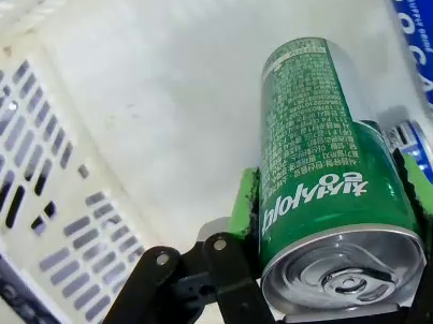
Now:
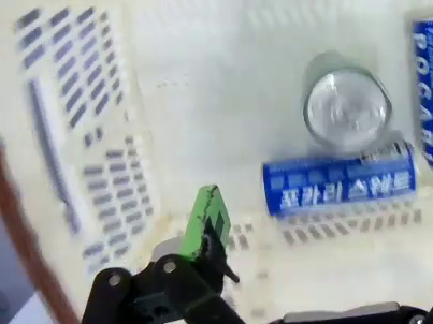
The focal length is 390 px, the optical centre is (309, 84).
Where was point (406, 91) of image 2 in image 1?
[398, 59]
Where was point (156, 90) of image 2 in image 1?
[106, 132]
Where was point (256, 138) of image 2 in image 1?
[231, 156]
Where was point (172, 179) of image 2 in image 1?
[158, 219]
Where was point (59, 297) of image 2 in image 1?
out of view
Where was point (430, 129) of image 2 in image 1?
out of view
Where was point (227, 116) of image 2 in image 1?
[190, 140]
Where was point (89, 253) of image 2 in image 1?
out of view
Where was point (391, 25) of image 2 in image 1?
out of view
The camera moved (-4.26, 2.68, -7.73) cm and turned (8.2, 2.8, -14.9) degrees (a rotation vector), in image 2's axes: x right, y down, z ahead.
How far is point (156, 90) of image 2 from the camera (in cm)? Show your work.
In image 1: (106, 132)
Lens distortion: too large to triangulate
Depth by eye: about 34.6 cm
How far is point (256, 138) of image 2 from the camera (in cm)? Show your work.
In image 1: (231, 156)
Lens distortion: small
Without the rotation = (231, 156) rotated by (-8.2, -2.8, 14.9) degrees = (184, 190)
Shift in x = 184 - 256 = -72 px
Pixels from centre = 184 - 309 = -125 px
Depth = (focal length * move right - pixels from centre * move ahead) / shift = (390 * (-4.26) - (-125) * (-7.73)) / (-72) = (-1661.4 - 966.25) / (-72) = -2627.65 / (-72) = 36.5 cm
